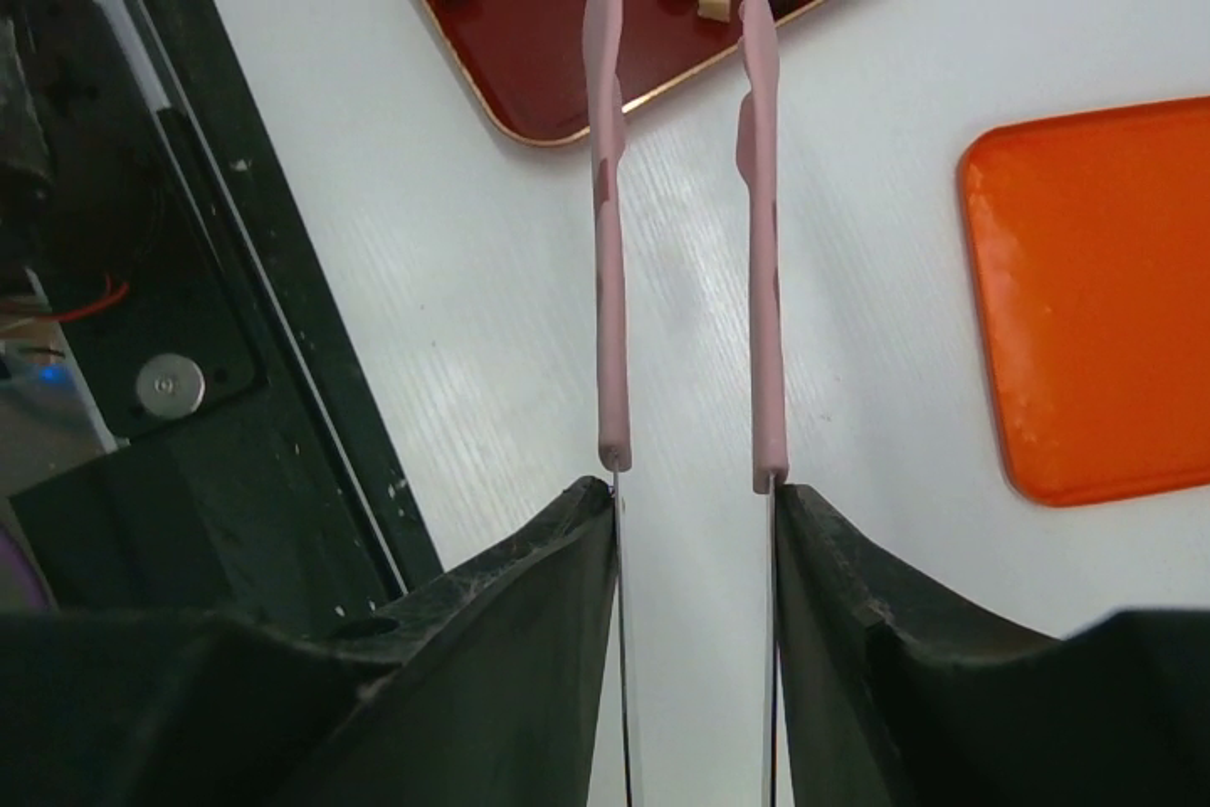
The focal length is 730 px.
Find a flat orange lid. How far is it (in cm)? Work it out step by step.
Position in the image: (1175, 303)
Edge pixels: (1130, 107), (1196, 484)
Apparent span = sqrt((1196 - 1130)^2 + (484 - 107)^2) = 383 px
Physical span ≈ 19.0 cm
Depth = focal length * physical span / apparent span = 730 * 19.0 / 383 = 36.2 cm
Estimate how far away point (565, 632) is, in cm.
9.2
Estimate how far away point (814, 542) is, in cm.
10.2
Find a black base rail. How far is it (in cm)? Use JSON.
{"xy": [281, 320], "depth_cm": 33.5}
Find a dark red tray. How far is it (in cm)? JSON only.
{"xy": [543, 76], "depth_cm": 34.3}
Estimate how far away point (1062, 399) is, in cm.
35.0
